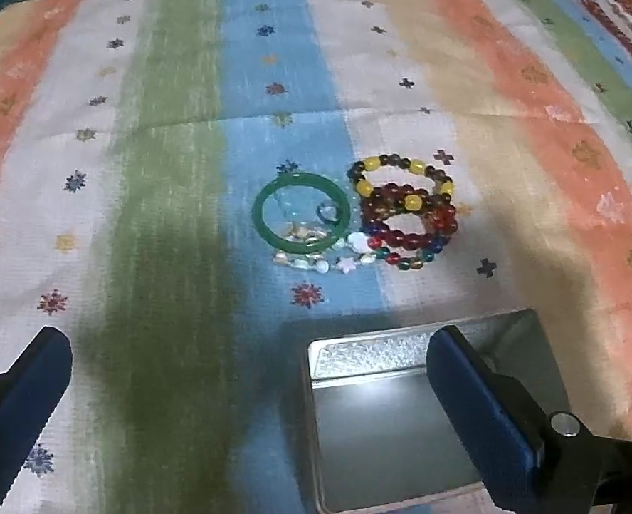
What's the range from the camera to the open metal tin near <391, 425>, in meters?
0.257 meters.
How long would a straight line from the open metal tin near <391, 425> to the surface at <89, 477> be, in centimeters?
18.7 centimeters.
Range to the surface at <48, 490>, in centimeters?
20.7 centimeters.
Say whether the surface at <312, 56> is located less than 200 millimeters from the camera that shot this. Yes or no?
No.
